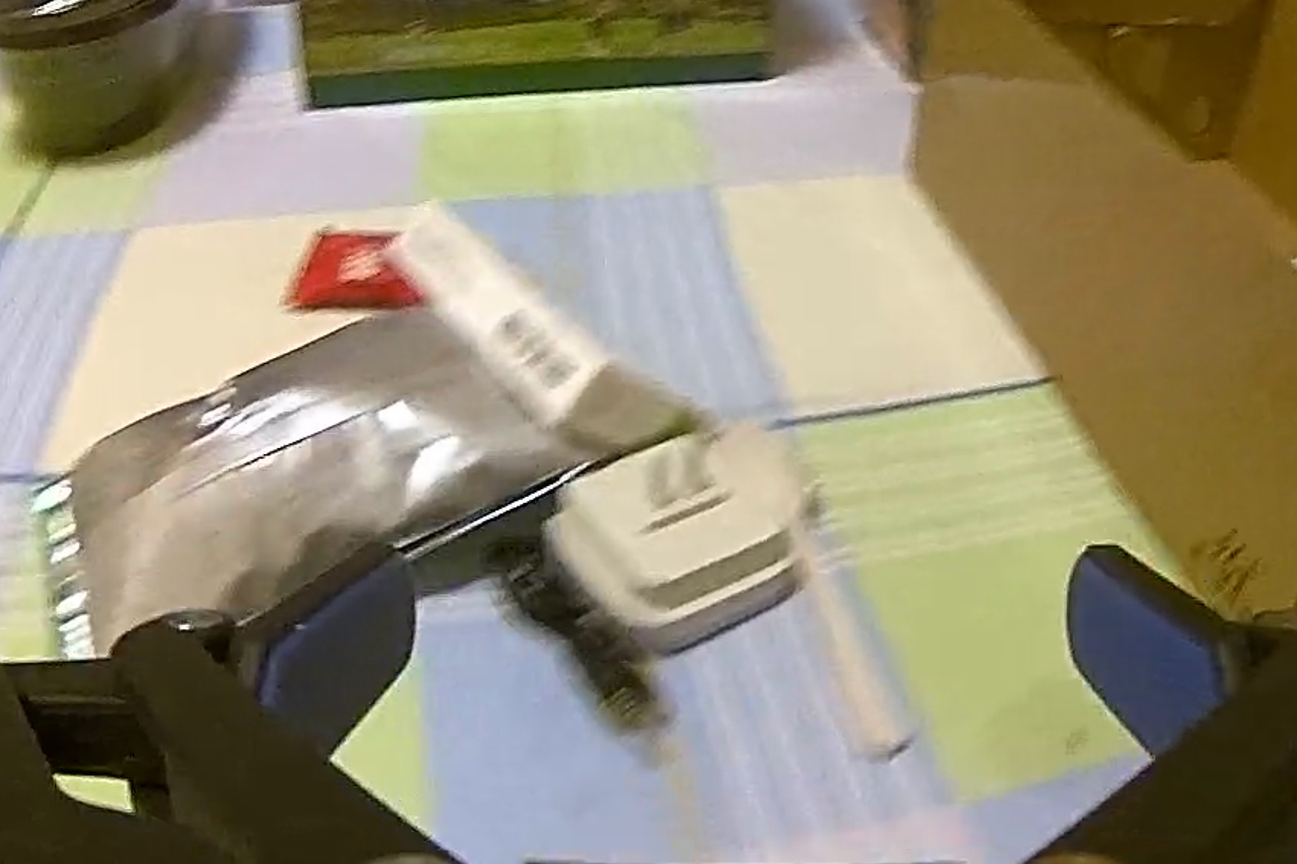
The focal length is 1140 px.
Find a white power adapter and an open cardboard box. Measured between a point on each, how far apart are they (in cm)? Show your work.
White power adapter: pixel (691, 550), depth ≈ 33.8 cm
Open cardboard box: pixel (1163, 291), depth ≈ 36.7 cm
Difference across the image ≈ 17.5 cm
Depth difference = 36.7 - 33.8 = 2.9 cm
Total distance = √(difference across the image² + depth difference²) = √(17.5² + 2.9²) = 17.7 cm
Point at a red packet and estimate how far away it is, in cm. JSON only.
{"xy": [355, 268], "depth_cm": 46.1}
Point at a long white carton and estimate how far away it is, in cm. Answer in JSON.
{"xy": [538, 360], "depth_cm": 36.1}
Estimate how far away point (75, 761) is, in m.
0.079
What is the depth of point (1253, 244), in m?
0.314
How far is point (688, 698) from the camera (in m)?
0.326
